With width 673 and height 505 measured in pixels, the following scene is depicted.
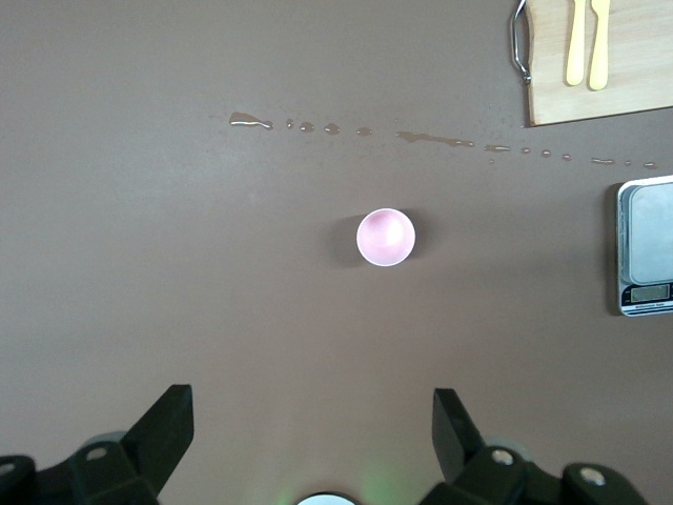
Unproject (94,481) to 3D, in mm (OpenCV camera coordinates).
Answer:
(-59, 54, 97)

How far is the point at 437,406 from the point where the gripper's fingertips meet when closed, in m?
0.050

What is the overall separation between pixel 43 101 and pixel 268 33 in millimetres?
351

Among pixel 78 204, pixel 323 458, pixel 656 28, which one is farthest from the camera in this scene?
pixel 323 458

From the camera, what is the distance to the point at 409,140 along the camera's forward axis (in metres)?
0.593

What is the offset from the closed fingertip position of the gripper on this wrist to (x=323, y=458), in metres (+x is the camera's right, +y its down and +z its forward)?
(-0.018, 0.282, 0.530)

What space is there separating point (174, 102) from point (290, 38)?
19.3cm

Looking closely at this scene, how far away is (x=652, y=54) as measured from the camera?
546 mm

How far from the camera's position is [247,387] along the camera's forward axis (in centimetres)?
67.5

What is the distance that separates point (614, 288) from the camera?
0.623 metres

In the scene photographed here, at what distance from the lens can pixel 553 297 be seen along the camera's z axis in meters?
0.630

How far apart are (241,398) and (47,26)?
627 millimetres

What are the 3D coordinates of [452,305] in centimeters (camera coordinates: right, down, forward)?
(17.7, 7.6, 63.8)

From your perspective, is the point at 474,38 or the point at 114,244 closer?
the point at 474,38

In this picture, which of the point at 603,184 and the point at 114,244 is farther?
the point at 114,244

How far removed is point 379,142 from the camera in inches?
23.45

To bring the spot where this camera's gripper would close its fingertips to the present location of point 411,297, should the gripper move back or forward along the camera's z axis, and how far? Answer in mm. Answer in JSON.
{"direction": "forward", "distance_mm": 474}

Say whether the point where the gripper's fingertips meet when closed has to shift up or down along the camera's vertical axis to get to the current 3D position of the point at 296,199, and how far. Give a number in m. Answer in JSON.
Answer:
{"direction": "up", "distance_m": 0.149}

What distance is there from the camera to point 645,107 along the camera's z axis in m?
0.562

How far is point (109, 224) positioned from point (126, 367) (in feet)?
0.786

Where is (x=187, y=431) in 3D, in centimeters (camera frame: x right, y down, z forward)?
(-5.5, 6.3, 14.6)

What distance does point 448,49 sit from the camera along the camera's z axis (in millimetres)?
567

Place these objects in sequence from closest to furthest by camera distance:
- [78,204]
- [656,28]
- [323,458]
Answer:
[656,28] → [78,204] → [323,458]

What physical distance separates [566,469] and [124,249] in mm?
670

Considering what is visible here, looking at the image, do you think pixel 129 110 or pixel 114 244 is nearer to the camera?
pixel 129 110

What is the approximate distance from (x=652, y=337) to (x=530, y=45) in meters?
0.483

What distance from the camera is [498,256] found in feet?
2.039
